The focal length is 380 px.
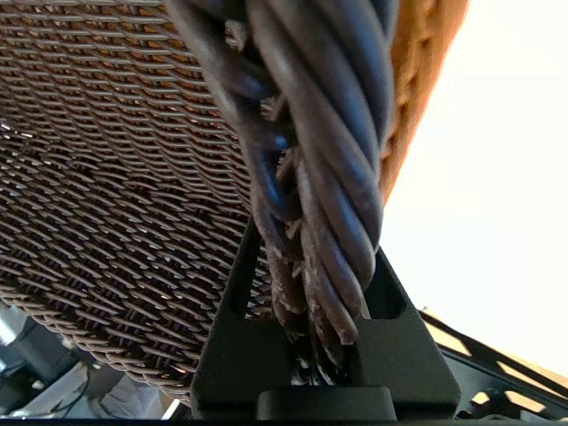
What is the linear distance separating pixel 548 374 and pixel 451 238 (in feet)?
0.551

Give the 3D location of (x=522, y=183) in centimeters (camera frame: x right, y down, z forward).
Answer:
(16.6, -2.0, 27.4)

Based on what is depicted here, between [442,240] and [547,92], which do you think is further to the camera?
[442,240]

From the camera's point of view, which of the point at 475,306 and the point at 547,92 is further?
the point at 475,306

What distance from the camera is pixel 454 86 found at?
10.03 inches

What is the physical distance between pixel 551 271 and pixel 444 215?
0.293ft

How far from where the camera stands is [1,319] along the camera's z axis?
1.594 ft

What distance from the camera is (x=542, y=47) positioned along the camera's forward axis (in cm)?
22.4

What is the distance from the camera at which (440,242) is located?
329mm

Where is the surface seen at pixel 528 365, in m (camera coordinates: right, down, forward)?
(0.227, 0.142, 0.363)

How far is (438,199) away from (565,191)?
79 millimetres

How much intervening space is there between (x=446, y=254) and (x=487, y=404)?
17.4cm

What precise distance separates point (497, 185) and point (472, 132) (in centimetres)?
4.5

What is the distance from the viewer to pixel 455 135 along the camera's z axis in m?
0.273

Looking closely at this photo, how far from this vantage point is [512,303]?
1.094ft

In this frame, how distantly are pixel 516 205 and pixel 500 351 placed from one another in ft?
0.528

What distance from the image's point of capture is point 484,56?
0.238 metres

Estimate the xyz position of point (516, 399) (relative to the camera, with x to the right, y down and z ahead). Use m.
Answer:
(0.216, 0.174, 0.364)

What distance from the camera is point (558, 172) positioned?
26.0 centimetres

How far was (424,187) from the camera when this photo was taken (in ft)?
1.003

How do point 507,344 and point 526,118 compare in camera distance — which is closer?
point 526,118
